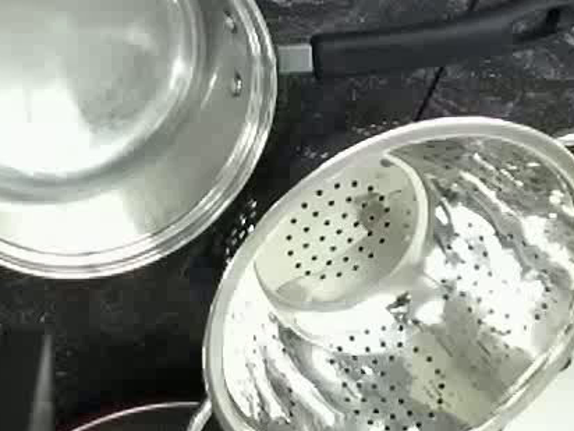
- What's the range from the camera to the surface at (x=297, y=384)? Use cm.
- approx. 63.6 cm
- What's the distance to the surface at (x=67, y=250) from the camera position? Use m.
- approx. 0.516 m
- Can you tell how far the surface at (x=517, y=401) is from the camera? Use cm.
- approx. 60.3 cm
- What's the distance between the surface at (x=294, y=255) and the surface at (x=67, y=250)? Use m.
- approx. 0.193 m
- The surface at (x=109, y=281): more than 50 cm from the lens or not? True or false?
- true
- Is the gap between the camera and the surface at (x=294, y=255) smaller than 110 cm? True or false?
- true
